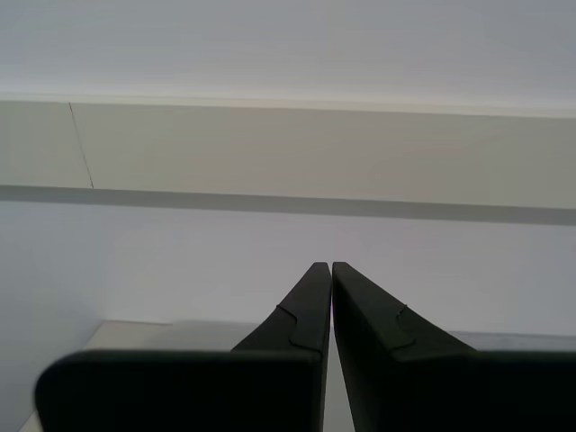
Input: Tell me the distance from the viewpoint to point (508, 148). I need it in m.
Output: I'd say 0.448 meters.
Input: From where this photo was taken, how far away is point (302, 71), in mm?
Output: It's roughly 456 millimeters from the lens.
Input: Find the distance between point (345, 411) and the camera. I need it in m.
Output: 0.515 meters from the camera.
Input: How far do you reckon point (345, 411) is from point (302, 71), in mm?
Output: Around 481 millimeters, point to point.
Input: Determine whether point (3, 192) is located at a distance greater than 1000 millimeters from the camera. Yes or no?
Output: No
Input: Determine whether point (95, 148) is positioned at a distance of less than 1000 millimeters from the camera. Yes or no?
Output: Yes
